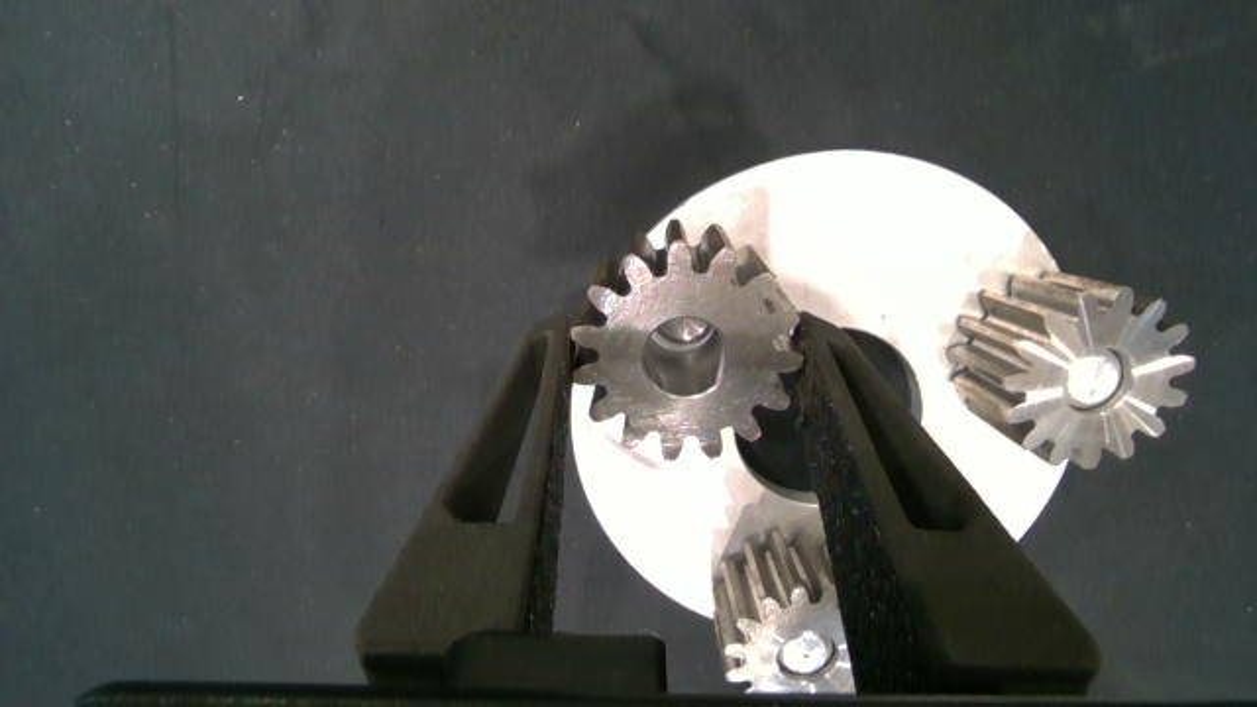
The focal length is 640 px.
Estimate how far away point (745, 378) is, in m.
0.117
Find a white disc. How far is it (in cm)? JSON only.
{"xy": [884, 236], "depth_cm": 15.6}
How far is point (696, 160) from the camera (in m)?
0.159
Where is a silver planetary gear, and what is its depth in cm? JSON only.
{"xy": [731, 330], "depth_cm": 11.2}
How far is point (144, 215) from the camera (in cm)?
16.1
